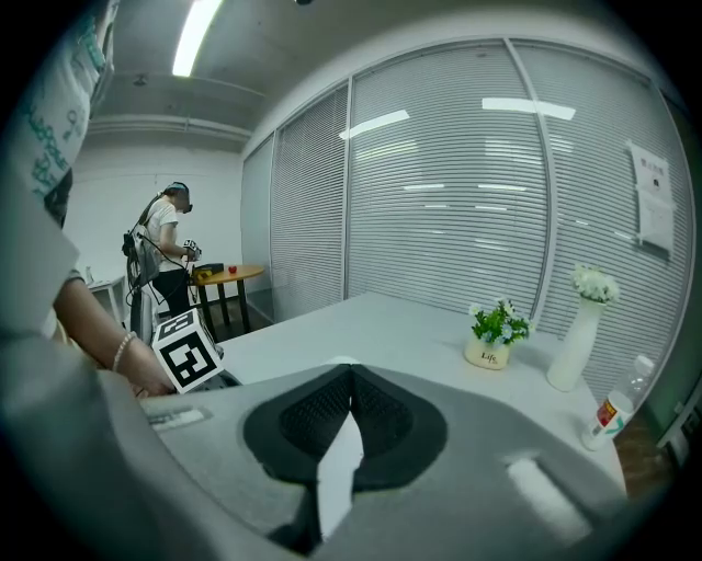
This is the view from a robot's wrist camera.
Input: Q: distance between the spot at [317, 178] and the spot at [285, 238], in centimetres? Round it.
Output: Roughly 68 centimetres.
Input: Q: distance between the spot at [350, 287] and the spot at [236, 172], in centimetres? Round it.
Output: Roughly 293 centimetres.
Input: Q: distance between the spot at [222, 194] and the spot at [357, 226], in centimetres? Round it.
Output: Roughly 264 centimetres.
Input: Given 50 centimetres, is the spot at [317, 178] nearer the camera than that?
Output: No
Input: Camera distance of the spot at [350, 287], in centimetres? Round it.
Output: 118 centimetres.
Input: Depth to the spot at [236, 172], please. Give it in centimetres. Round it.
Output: I'd estimate 220 centimetres.
